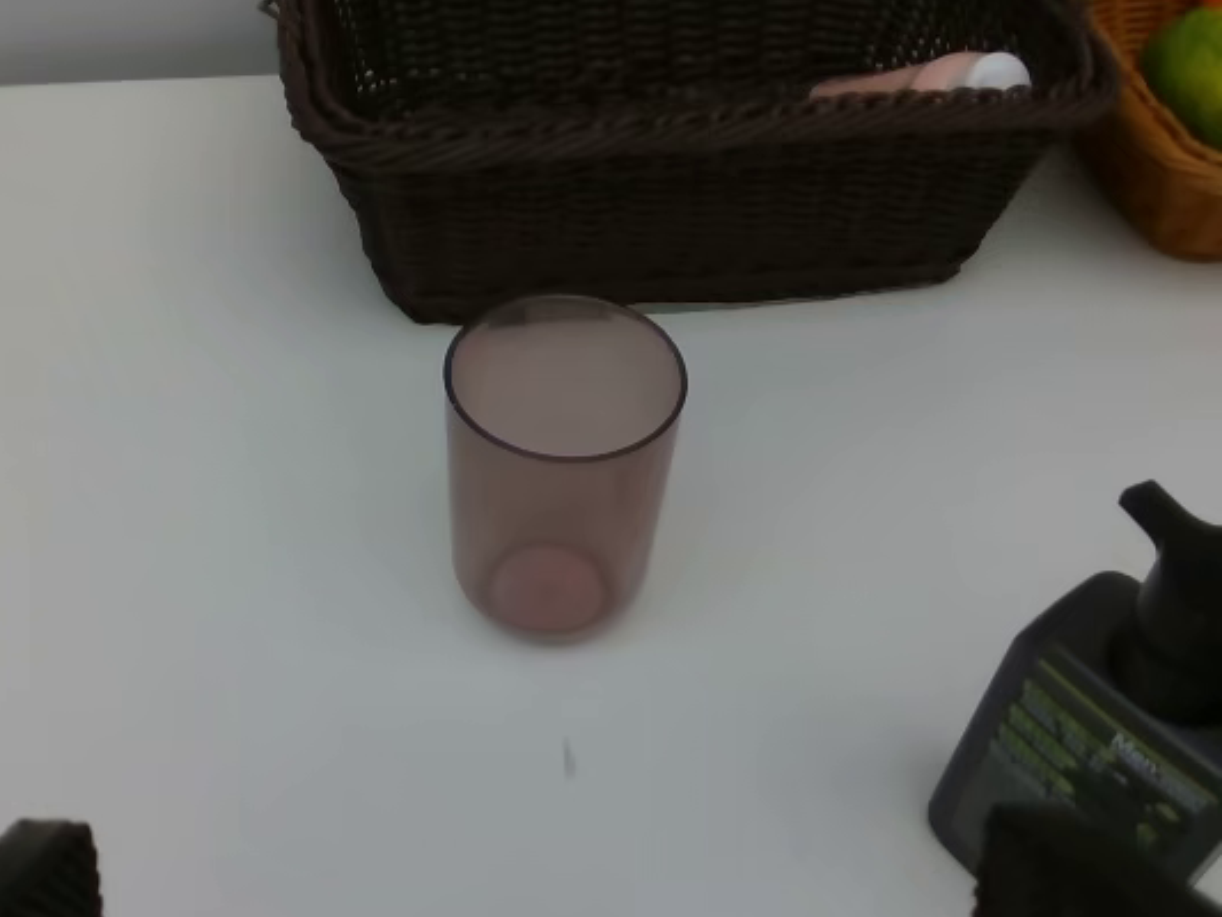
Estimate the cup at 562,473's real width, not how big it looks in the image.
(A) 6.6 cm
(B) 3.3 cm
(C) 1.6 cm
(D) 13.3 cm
(A)
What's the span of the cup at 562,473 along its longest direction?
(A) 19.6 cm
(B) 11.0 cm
(B)
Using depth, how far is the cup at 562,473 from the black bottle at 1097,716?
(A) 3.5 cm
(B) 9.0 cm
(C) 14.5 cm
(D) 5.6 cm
(C)
